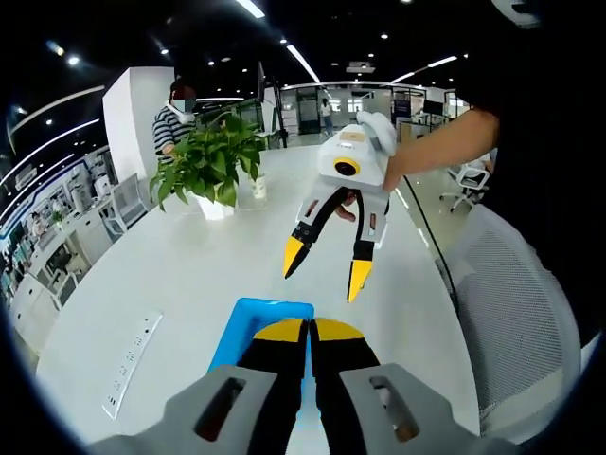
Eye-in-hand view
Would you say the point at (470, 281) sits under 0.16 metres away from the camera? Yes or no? No.
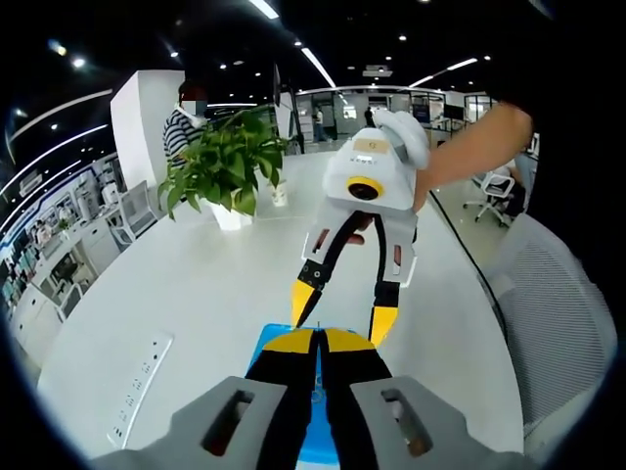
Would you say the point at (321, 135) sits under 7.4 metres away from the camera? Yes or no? Yes.
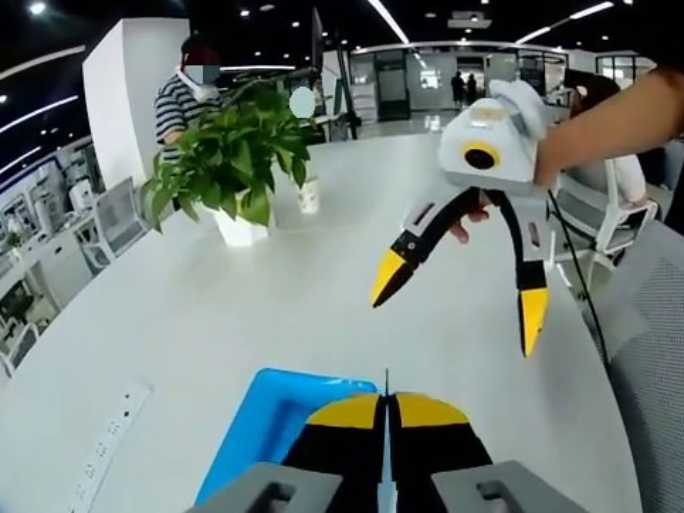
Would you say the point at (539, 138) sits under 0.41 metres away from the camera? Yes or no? Yes.
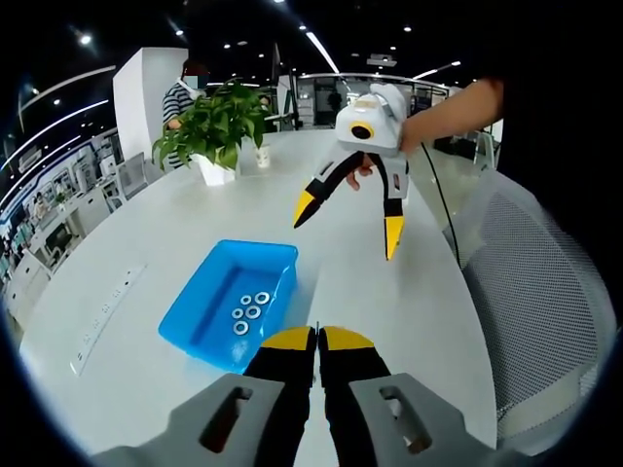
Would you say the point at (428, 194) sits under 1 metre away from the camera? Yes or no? No.
